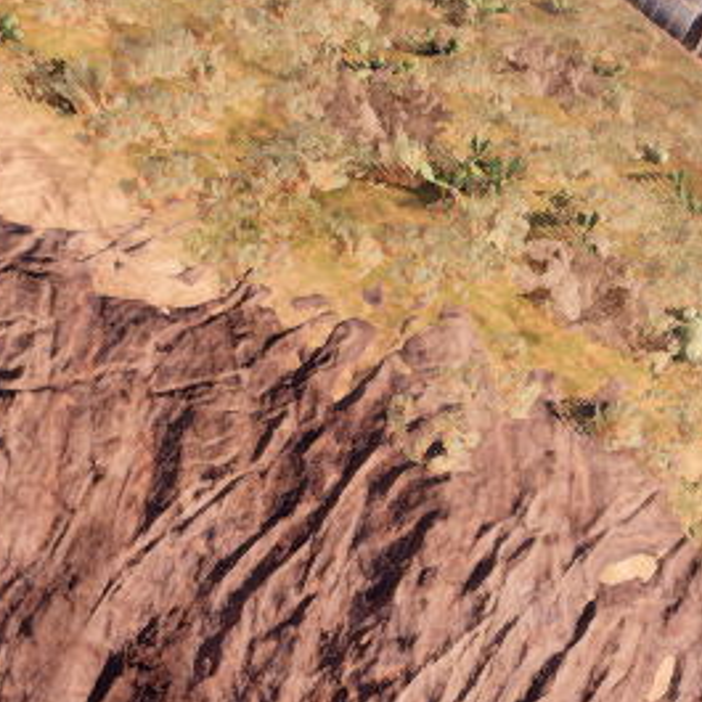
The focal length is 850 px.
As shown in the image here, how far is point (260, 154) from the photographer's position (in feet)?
27.6

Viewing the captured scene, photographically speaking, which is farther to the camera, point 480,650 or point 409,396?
point 409,396

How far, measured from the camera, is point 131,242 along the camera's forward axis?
7.44 meters

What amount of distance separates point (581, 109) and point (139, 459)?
25.4ft

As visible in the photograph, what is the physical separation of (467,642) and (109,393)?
3147 mm

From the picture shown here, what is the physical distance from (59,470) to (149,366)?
967 mm

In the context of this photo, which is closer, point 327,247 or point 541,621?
point 541,621

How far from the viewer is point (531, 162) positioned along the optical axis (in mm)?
9901

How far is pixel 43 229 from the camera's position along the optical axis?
7.35 metres

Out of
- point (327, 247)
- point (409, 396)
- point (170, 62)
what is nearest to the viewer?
point (409, 396)

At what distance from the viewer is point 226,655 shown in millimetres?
5929

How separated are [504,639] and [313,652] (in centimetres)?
135

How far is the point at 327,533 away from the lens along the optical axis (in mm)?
6089

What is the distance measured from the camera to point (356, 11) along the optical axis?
38.3 ft

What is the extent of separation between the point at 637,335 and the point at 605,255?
42.3 inches

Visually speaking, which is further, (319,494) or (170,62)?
(170,62)

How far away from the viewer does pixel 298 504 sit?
6.17 m

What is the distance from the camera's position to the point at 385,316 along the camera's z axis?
23.5ft

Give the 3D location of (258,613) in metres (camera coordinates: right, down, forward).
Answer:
(-0.64, 1.85, 5.95)

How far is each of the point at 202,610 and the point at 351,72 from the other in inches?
230

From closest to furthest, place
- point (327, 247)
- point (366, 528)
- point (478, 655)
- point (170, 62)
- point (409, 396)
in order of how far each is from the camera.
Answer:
point (478, 655)
point (366, 528)
point (409, 396)
point (327, 247)
point (170, 62)

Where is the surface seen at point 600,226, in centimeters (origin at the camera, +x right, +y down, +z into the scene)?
(267, -131, 905)

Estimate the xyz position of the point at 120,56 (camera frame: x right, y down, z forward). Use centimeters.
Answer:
(-212, -275, 944)
